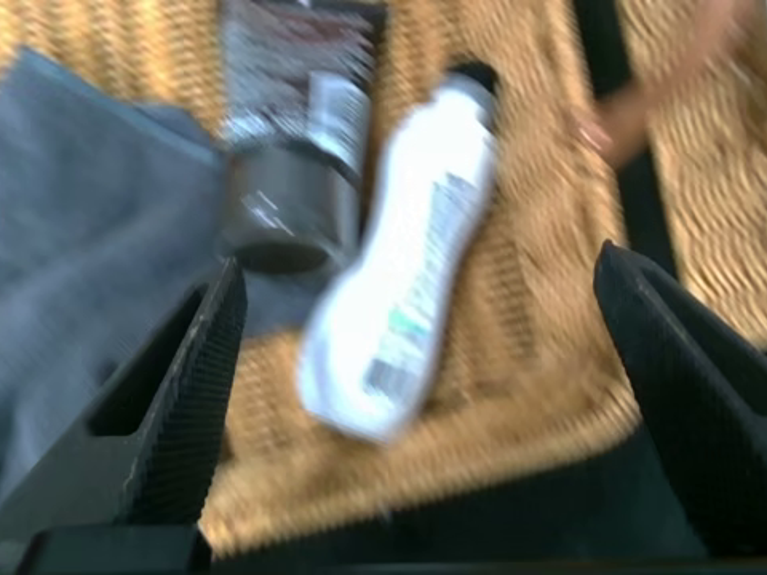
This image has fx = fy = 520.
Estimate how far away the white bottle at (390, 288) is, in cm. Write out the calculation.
Actual size ≈ 14.7 cm
Opposite edges: (345, 431), (463, 64)
Apparent size = √((463 - 345)² + (431 - 64)²) = 386 px
Distance = focal length × actual size / apparent size = 520 × 14.7 / 386 = 19.8 cm
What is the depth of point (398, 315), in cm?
18.2
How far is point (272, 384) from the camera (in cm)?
20.3
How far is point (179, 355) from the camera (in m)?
0.09
